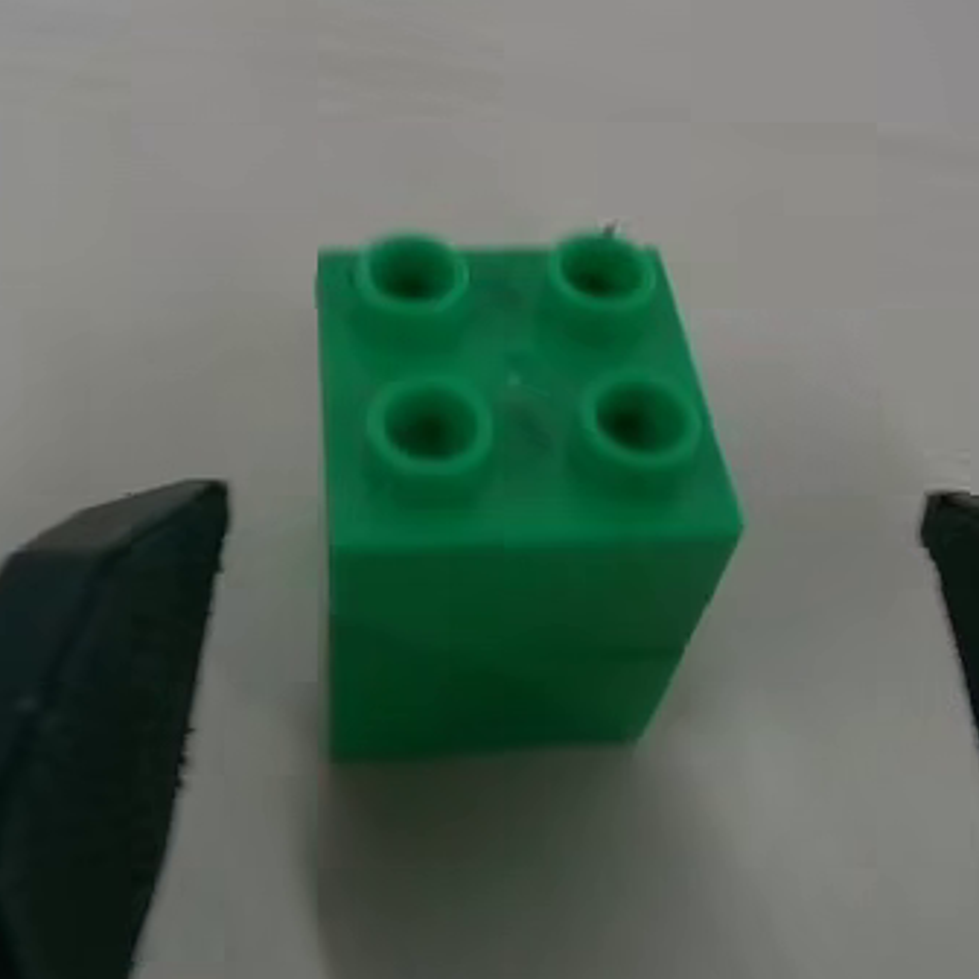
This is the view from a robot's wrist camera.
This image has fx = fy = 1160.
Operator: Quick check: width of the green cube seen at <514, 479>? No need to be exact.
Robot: 0.03 metres
